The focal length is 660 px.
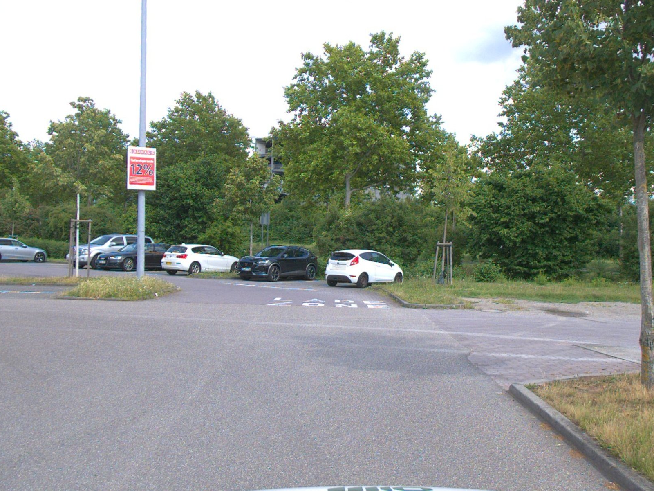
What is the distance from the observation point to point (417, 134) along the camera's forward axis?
1771 inches

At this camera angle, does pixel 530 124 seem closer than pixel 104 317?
No

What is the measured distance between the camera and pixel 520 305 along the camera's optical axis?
57.9ft

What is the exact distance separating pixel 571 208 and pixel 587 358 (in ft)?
72.9

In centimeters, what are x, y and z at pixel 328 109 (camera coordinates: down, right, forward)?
(-890, 7, 4514)

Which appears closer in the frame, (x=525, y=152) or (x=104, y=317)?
(x=104, y=317)

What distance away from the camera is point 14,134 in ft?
231

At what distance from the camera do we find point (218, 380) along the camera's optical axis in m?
7.28

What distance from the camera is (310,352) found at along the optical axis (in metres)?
9.07

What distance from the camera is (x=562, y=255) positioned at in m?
30.6

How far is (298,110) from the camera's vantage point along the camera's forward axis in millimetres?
45183

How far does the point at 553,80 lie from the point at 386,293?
1513 centimetres

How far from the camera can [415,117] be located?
44648 mm

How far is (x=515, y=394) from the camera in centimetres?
660

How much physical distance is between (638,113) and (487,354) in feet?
13.2

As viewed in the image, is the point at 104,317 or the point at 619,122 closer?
the point at 619,122

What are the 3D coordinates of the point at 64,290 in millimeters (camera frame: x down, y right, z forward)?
(1268, -7747, 19713)

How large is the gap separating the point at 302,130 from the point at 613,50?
42610 millimetres

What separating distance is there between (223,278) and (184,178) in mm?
15167

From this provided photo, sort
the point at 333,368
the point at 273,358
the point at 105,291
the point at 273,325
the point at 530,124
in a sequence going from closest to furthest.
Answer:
the point at 333,368
the point at 273,358
the point at 273,325
the point at 105,291
the point at 530,124

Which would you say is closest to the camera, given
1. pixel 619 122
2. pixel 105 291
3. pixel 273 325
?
pixel 619 122

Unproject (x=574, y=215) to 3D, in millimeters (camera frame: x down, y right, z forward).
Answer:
(-1333, 11524, 30366)

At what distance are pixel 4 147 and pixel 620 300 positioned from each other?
2590 inches
